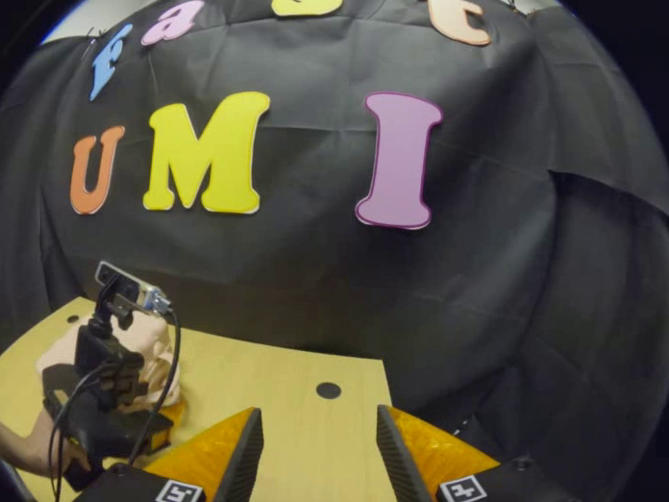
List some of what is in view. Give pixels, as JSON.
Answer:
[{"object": "suitcase", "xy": [150, 338]}]

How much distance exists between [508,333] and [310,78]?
33.17 inches

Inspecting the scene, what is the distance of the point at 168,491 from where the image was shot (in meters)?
0.049

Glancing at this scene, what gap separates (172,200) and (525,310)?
93.6 centimetres

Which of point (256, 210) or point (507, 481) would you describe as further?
point (256, 210)

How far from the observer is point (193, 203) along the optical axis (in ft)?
2.252

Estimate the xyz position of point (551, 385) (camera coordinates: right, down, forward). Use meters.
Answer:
(0.566, 0.345, 0.596)

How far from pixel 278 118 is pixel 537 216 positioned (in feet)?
2.092

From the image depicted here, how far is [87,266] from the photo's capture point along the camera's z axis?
738 millimetres

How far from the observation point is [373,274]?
70.2cm

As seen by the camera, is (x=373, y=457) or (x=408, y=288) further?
(x=408, y=288)

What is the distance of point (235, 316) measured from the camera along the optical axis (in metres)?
0.751

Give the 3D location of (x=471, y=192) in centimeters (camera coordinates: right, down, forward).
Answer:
(30.0, -15.7, 64.8)

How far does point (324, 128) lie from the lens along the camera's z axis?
627 millimetres

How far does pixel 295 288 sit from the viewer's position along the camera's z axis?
0.720 m

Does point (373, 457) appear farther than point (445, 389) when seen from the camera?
No

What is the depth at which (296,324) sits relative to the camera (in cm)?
74.5

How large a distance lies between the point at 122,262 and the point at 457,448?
0.894 meters
